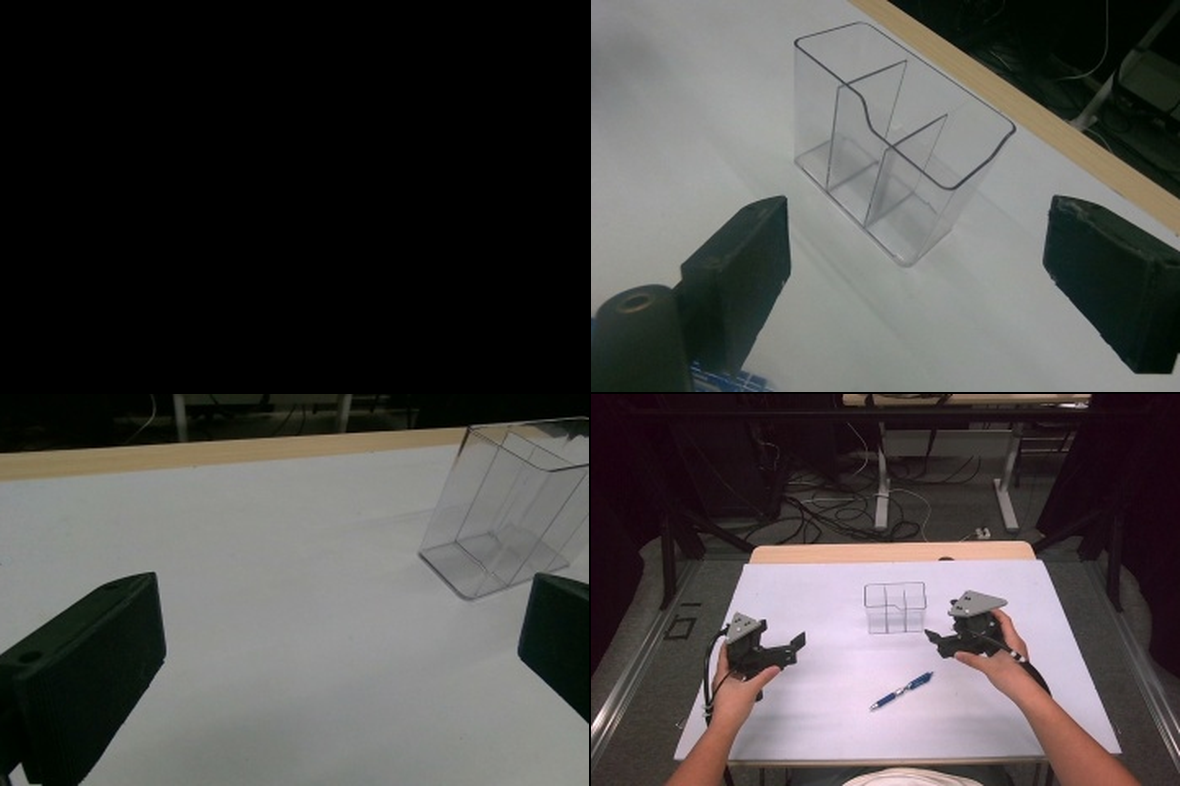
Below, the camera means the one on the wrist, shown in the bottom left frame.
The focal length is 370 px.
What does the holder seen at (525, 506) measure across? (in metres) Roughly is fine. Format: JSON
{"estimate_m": 0.16}
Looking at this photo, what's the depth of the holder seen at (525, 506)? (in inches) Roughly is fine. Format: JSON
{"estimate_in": 8}
